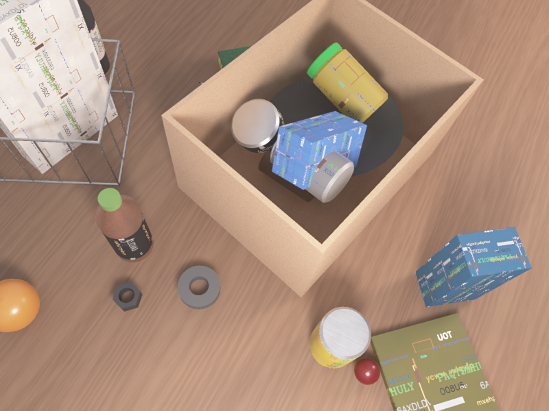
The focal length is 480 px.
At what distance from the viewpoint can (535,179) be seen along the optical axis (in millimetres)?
937

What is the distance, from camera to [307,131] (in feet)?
2.231

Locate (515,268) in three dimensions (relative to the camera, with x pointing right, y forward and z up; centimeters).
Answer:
(33.4, 66.0, -8.8)

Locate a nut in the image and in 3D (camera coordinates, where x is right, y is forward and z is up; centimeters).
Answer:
(125,289), at (-24.2, 77.2, -13.6)

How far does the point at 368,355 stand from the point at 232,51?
0.644 m

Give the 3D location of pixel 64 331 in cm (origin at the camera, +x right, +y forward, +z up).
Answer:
(-33.0, 75.0, -19.9)

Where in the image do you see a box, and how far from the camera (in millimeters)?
(315,144), 653 millimeters

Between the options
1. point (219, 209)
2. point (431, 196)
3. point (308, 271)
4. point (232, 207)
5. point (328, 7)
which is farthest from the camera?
point (431, 196)

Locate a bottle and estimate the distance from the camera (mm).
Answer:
(123, 225), 687 mm

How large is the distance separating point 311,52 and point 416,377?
0.608 metres

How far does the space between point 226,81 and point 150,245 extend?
29.9 cm

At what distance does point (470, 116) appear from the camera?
3.257ft

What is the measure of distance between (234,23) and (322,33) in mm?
255

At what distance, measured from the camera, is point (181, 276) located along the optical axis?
0.782 metres

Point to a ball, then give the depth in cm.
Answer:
[367,371], 71.9 cm

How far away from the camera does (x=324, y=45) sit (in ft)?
3.084

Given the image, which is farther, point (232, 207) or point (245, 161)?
point (245, 161)

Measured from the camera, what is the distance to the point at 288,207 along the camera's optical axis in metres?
0.868

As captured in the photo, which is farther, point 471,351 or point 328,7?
point 328,7

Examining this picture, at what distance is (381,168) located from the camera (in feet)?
3.016

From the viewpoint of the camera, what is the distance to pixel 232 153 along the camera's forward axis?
0.909m
